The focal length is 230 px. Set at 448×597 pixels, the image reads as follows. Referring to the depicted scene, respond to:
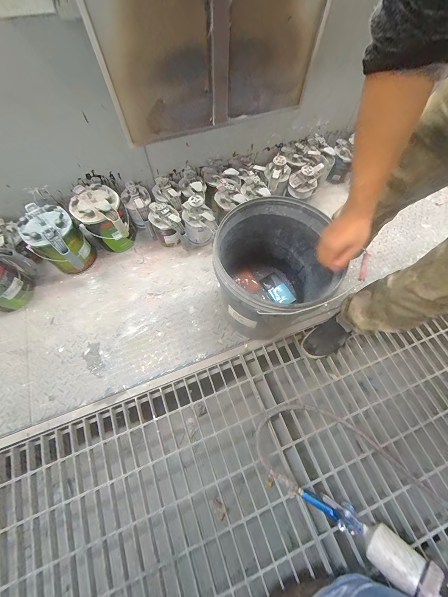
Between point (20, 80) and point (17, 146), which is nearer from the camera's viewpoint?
point (20, 80)

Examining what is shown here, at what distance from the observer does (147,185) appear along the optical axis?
0.968 meters

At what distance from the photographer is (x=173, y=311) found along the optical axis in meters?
0.880

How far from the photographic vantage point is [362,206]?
0.429 metres

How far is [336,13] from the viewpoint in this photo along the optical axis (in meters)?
0.653

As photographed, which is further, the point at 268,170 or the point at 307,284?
the point at 268,170

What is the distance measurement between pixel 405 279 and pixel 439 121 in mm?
294

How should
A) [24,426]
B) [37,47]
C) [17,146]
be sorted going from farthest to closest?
[17,146]
[24,426]
[37,47]

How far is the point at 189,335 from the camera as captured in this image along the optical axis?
2.748 feet

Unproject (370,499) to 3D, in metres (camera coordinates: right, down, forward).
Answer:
(0.539, 0.741, 0.844)

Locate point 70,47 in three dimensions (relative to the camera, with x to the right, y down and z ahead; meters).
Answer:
(-0.384, -0.629, 0.575)

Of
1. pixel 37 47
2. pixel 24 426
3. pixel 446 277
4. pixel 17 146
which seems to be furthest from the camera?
pixel 17 146

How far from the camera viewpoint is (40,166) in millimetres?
937

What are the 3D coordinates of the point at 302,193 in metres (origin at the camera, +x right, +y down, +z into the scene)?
(0.334, -0.447, 0.973)

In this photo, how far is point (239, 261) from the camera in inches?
32.33

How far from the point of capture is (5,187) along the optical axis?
0.765 m

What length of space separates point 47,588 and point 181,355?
27.62 inches

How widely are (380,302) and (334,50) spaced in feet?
2.757

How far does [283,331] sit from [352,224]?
1.562 ft

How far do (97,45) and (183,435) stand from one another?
1241 mm

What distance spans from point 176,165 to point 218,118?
263mm

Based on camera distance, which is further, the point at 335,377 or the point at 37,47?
the point at 335,377

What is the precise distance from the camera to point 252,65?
0.681 meters
